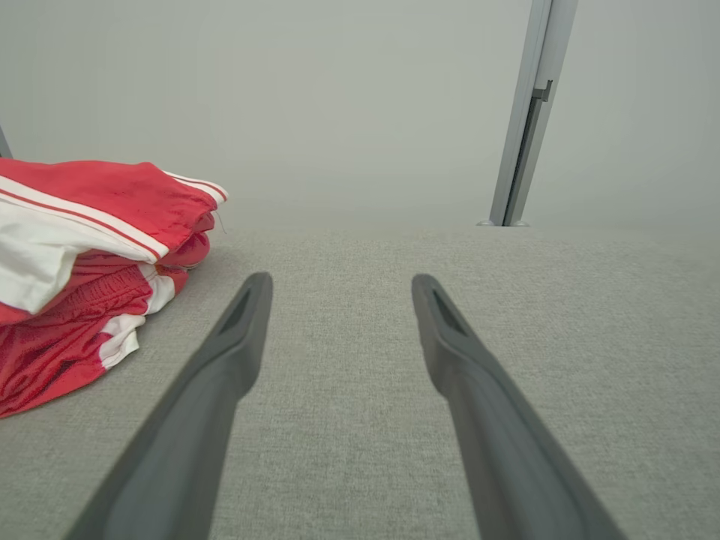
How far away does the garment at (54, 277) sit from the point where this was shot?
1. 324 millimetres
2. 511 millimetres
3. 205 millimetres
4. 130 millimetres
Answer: 3. 205 millimetres
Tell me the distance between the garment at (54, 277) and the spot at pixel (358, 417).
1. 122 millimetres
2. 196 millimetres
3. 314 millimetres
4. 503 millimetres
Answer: 2. 196 millimetres
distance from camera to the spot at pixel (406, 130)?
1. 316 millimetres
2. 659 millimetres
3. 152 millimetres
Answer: 2. 659 millimetres
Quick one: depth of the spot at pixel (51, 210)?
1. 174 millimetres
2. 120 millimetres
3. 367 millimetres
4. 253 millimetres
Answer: 4. 253 millimetres
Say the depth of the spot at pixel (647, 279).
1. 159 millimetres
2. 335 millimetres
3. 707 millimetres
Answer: 2. 335 millimetres
